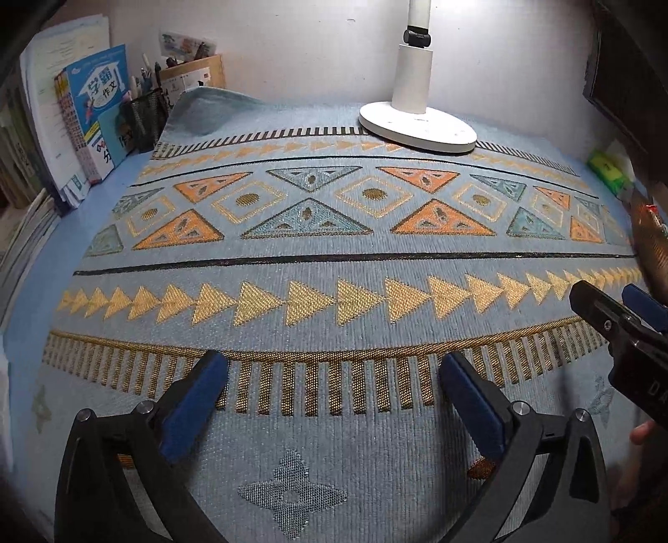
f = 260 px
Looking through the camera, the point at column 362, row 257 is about 14.9 centimeters away.
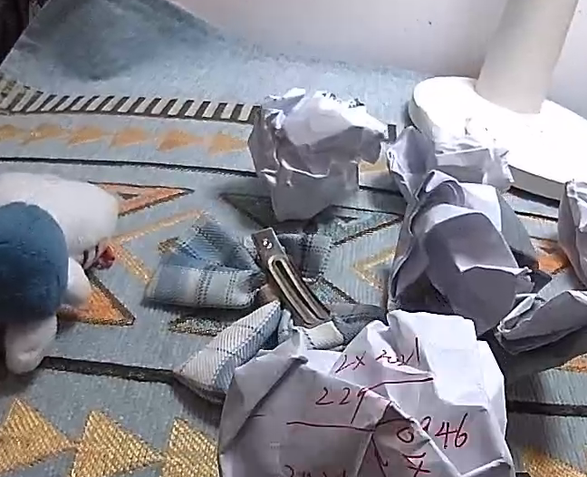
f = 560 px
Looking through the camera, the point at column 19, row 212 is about 15.5 centimeters away.
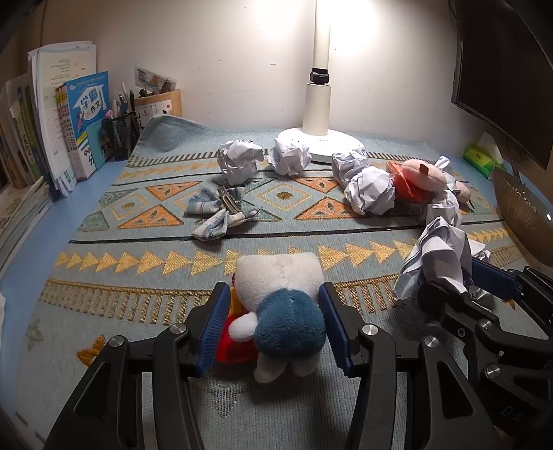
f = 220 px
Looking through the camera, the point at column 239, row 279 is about 11.6 centimeters away.
